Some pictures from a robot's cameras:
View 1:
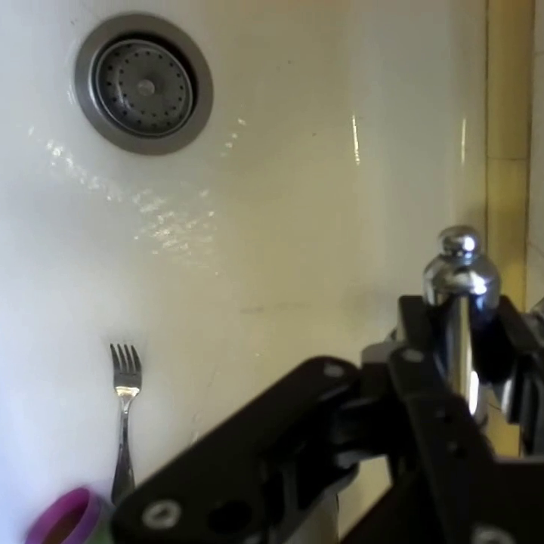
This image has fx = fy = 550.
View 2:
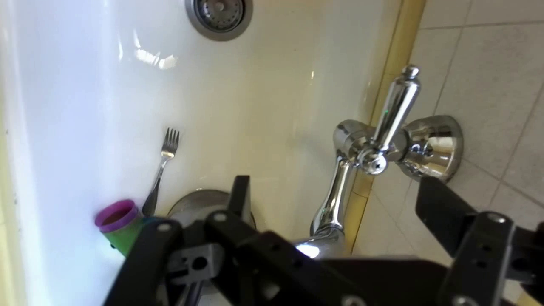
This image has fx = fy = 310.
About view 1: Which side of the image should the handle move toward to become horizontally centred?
right
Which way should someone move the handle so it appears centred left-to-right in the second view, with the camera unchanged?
left
